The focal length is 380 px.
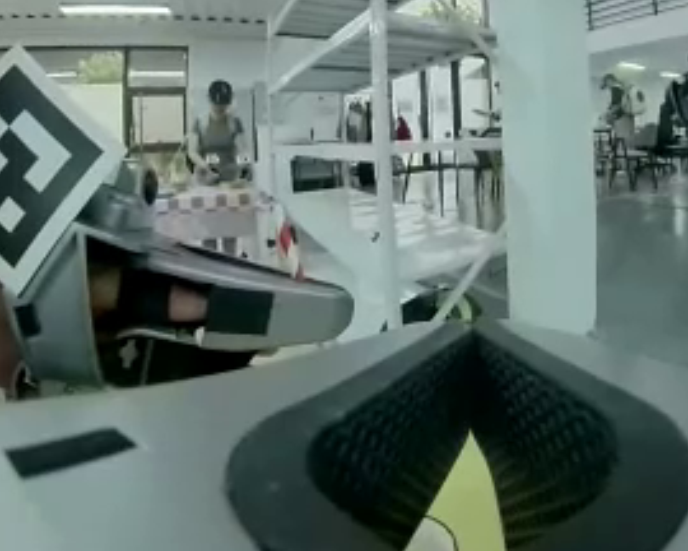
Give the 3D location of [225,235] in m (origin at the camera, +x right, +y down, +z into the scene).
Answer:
(-0.773, -0.231, 2.636)

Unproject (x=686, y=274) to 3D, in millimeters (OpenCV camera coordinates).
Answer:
(1696, 134, 1522)

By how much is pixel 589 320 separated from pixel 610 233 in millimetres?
1464

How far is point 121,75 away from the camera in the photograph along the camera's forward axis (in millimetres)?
5091

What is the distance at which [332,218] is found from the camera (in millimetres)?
2231

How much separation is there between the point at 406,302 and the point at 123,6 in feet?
14.75

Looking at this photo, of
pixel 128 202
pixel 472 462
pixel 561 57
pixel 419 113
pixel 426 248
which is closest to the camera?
pixel 128 202

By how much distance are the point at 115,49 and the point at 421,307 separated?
5879 mm

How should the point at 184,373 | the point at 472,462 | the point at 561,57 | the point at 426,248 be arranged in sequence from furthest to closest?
the point at 426,248 → the point at 561,57 → the point at 472,462 → the point at 184,373

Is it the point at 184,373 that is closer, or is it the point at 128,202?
the point at 128,202

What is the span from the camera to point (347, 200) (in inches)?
105.89

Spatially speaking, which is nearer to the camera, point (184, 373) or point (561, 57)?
point (184, 373)

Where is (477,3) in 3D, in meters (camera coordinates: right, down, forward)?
(2.262, -4.940, 5.595)

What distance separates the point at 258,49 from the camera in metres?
5.26

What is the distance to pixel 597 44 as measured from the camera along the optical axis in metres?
4.97

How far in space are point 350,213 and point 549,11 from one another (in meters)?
1.61

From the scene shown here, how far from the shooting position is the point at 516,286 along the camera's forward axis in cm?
133.0

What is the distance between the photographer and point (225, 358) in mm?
200

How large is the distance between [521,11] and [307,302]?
124.4 cm

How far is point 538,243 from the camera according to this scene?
117.6 cm

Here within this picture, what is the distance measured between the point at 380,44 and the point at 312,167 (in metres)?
5.31

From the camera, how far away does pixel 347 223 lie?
2.09m

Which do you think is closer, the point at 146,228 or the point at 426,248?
the point at 146,228
